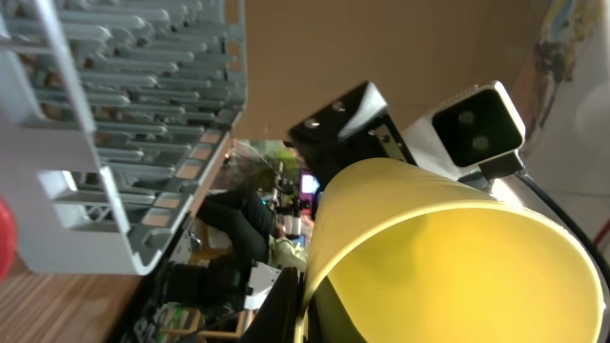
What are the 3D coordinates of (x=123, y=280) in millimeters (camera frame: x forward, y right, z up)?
(435, -258, -153)

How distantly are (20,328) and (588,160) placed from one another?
10.284ft

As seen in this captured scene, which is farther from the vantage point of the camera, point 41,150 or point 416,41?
point 416,41

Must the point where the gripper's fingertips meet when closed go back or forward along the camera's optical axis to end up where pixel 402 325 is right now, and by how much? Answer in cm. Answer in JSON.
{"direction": "forward", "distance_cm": 3.3}

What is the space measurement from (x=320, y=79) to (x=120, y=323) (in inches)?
29.60

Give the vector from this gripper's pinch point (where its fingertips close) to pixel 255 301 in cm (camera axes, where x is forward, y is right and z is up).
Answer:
(39.3, -7.7, -17.1)

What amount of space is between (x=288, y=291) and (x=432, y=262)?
0.295 ft

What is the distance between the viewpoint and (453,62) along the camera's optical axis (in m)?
0.89

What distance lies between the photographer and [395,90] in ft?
3.06

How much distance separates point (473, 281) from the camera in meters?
0.12

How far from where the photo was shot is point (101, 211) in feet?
0.86

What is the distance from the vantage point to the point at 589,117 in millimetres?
2260

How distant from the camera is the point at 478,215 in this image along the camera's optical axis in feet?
0.38

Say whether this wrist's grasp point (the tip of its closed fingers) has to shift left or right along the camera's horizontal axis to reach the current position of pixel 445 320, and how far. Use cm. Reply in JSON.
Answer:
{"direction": "right", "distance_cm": 5.7}

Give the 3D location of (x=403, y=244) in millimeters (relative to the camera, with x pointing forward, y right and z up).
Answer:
(151, 48, -35)

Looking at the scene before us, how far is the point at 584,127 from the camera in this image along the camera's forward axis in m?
2.30

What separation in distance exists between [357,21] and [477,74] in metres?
0.39

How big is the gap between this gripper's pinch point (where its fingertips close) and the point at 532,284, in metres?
0.07

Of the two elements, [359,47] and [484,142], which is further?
[359,47]

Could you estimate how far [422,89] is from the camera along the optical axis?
930 millimetres

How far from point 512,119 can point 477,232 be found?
0.10 metres

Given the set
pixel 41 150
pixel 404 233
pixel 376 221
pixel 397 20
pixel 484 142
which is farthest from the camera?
pixel 397 20

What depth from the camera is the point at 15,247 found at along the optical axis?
0.868 ft

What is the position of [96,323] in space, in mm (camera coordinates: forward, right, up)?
(386, -263, -190)

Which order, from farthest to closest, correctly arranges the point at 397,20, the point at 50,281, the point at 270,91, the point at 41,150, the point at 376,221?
the point at 270,91 → the point at 397,20 → the point at 50,281 → the point at 41,150 → the point at 376,221

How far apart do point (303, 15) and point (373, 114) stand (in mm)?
730

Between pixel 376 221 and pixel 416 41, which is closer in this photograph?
pixel 376 221
